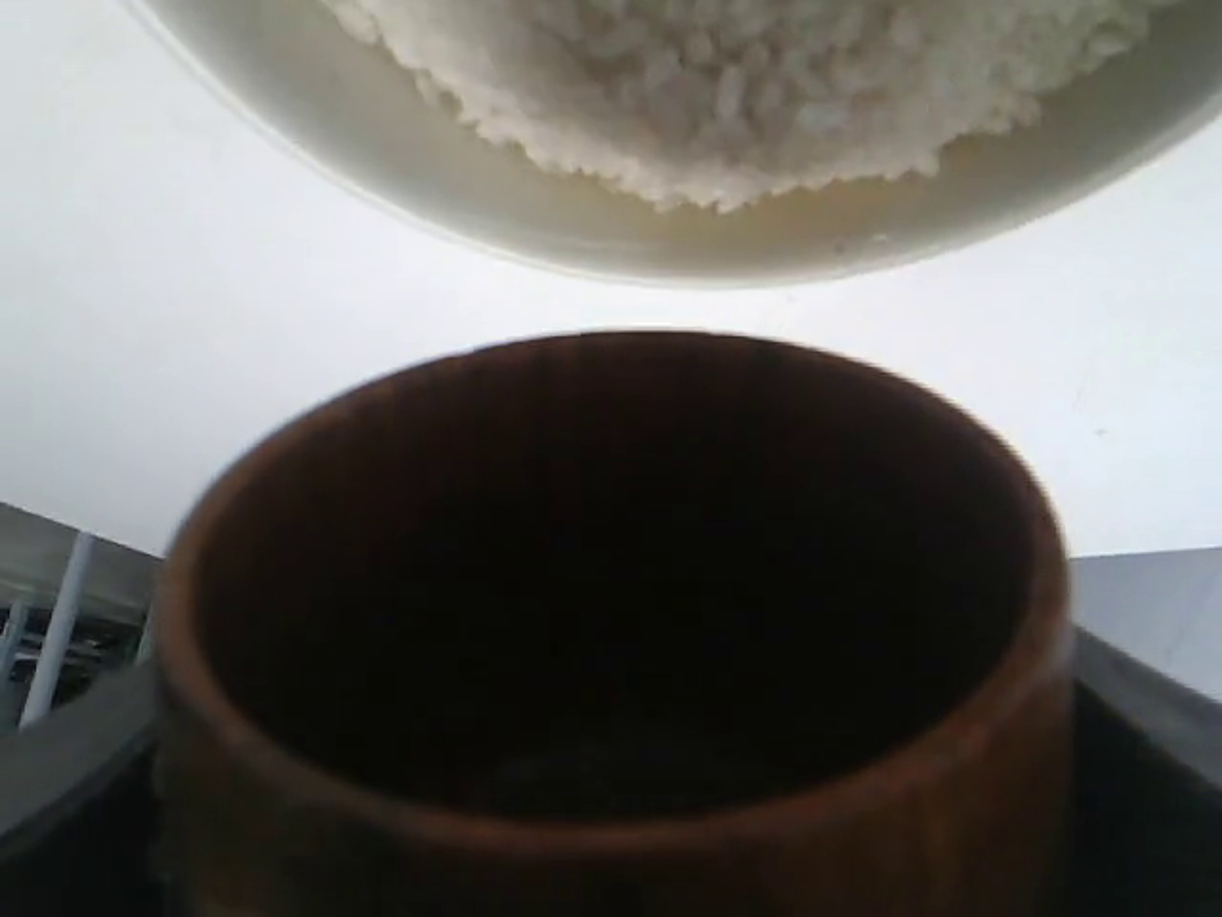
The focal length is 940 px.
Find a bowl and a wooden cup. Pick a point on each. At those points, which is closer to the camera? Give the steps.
Bowl: at (476, 190), depth ~ 13.7 cm
Wooden cup: at (573, 858), depth ~ 5.5 cm
Comparison: 5.5 < 13.7
Closer to the camera: wooden cup
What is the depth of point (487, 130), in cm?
13.9
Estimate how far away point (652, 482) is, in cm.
11.5
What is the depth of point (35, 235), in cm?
22.5
